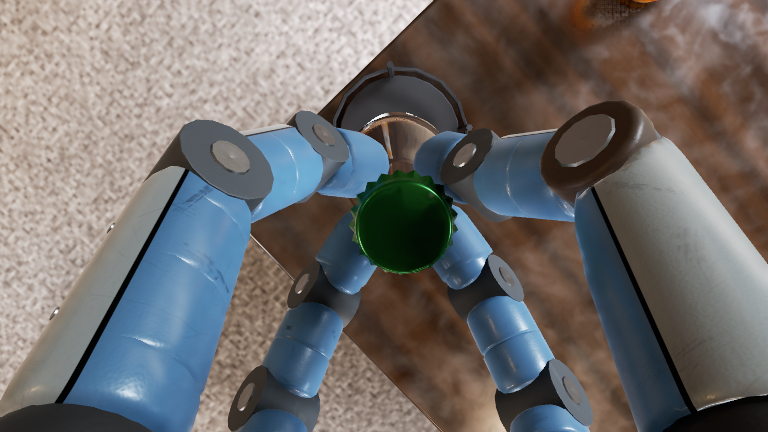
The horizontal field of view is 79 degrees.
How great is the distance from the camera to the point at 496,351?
15.1 centimetres

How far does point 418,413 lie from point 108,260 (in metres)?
1.049

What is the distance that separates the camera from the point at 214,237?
7.9cm

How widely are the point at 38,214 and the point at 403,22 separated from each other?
2.795ft

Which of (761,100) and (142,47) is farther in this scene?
(142,47)

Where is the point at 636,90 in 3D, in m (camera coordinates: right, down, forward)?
(0.249, -0.124, 0.459)

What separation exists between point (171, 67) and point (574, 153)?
989mm

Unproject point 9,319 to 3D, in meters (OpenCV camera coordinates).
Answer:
(-0.819, 0.226, 1.019)

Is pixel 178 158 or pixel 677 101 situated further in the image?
pixel 677 101

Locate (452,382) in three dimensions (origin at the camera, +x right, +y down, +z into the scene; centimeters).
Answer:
(7.6, 18.4, 51.4)

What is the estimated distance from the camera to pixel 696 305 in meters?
0.058

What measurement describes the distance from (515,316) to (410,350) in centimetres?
37.4

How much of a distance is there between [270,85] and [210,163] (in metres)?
0.886

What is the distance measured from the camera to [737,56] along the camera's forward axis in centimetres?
45.0

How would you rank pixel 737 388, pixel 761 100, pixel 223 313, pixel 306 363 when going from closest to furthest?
pixel 737 388, pixel 223 313, pixel 306 363, pixel 761 100

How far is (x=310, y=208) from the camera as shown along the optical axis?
48.9 centimetres

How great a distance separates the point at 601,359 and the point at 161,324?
53.4 cm

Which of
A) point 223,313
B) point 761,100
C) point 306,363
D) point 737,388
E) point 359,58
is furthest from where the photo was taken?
point 359,58

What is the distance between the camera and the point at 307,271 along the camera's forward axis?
173 mm

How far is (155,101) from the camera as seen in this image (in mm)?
933

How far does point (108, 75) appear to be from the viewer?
0.928 meters

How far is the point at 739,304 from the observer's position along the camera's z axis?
0.056 metres

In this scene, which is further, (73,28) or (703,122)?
(73,28)
